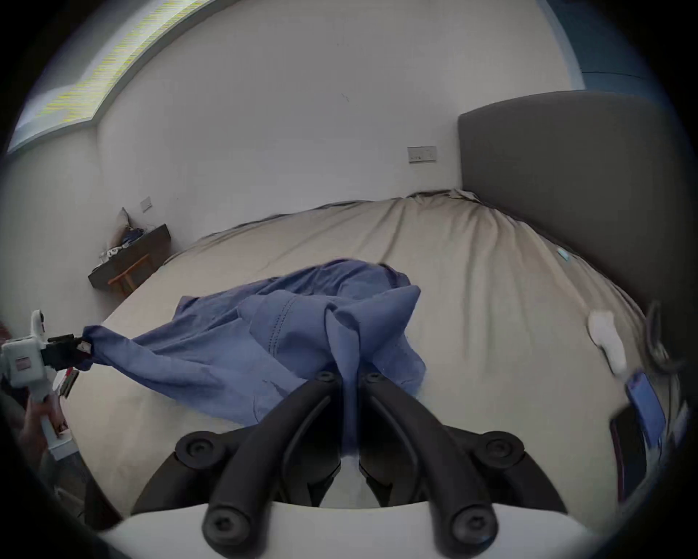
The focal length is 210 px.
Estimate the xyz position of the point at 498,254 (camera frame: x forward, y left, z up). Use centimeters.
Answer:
(45.2, -39.4, 6.8)

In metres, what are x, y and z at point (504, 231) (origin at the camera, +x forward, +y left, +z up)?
(0.559, -0.523, 0.163)

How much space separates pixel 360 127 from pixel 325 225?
66.9cm

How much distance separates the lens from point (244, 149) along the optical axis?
3.399 feet

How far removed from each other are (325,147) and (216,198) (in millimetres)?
840

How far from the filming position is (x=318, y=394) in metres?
0.08

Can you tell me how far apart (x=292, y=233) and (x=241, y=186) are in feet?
2.23

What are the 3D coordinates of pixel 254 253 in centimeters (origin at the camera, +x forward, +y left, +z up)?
(75.5, 37.0, 10.4)

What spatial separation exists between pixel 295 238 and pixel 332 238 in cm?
18.1

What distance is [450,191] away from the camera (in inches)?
43.91

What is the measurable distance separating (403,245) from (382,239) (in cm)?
8.7

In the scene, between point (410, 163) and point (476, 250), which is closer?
point (476, 250)

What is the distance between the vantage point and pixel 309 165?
3.637ft

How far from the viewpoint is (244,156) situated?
3.481ft

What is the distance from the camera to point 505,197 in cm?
68.8

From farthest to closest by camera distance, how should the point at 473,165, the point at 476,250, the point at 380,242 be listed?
the point at 473,165, the point at 380,242, the point at 476,250

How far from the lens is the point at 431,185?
3.737 ft

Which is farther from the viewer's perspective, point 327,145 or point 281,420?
point 327,145

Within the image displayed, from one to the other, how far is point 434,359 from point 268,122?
4.605 feet

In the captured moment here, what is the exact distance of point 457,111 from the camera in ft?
2.84

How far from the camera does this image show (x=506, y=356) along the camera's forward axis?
229 mm

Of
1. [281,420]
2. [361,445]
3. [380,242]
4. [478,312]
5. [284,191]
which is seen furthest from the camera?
[284,191]

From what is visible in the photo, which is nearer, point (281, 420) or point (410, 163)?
point (281, 420)
